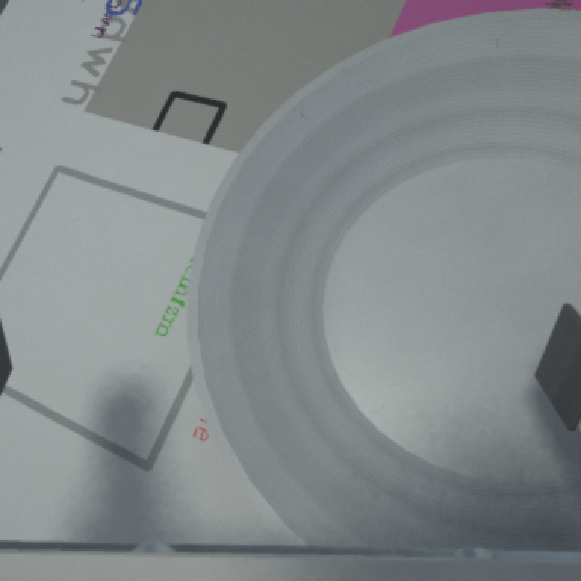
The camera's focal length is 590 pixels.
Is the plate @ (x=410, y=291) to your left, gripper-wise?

No.

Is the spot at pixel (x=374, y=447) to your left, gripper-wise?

No.

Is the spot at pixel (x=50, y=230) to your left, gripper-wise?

Yes.

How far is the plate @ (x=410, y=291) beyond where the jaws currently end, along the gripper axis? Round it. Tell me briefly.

About 4 centimeters along the axis.

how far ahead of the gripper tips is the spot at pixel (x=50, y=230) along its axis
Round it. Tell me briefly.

8 centimeters in the pointing direction.

